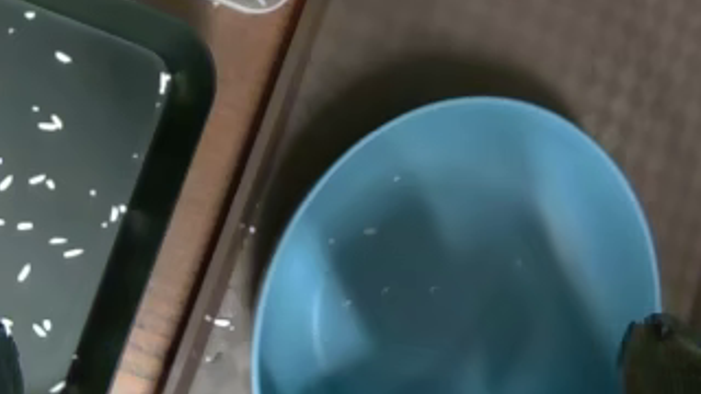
Would you need to slide right to line up with the blue dish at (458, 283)? Reply YES or NO.
YES
How far forward is the blue dish, measured from the fingertips along where the gripper points in metres?
0.202 metres
